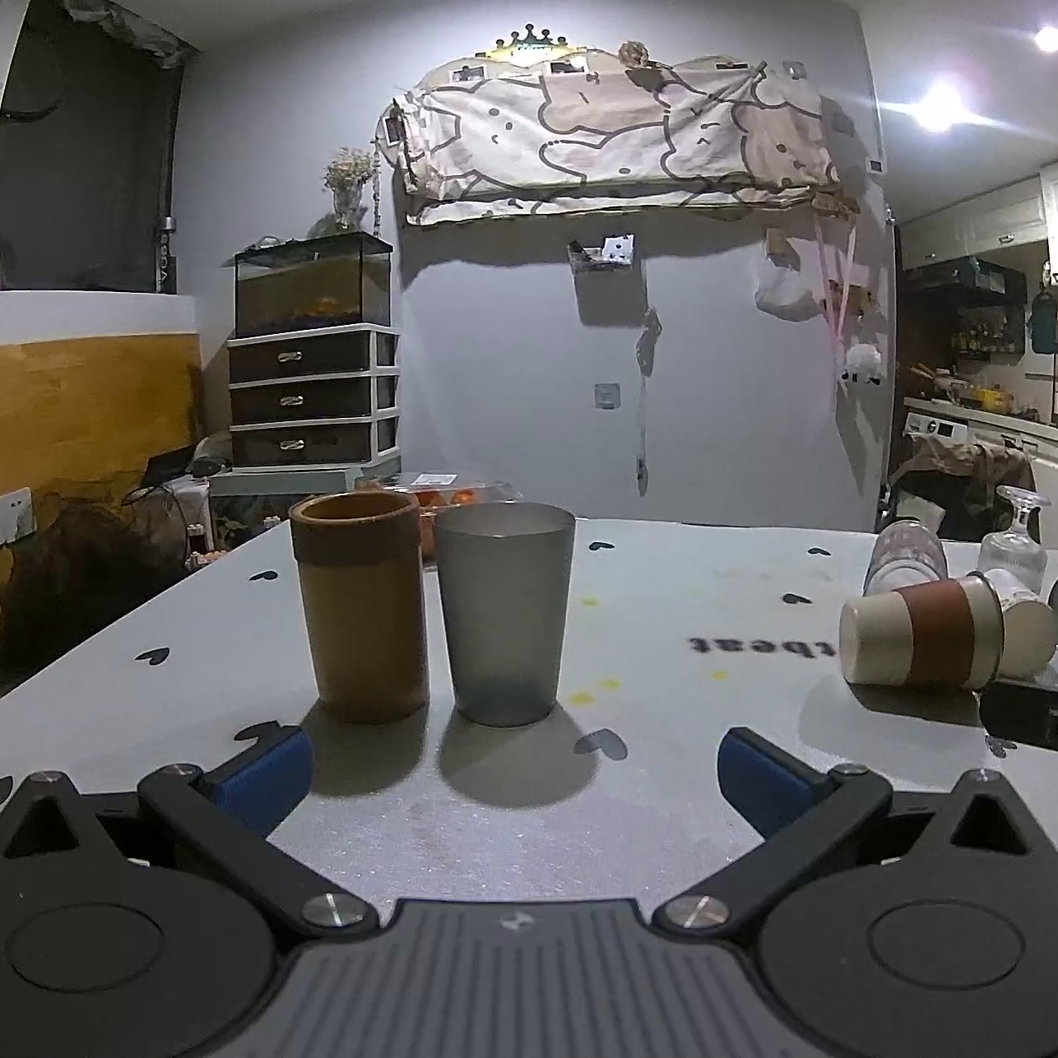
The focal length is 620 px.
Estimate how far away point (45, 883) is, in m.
0.05
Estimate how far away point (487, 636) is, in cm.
32.0
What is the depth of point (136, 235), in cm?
111.1
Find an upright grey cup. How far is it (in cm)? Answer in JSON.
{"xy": [505, 610], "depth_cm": 31.6}
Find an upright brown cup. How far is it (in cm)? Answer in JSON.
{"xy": [363, 606], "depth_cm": 31.3}
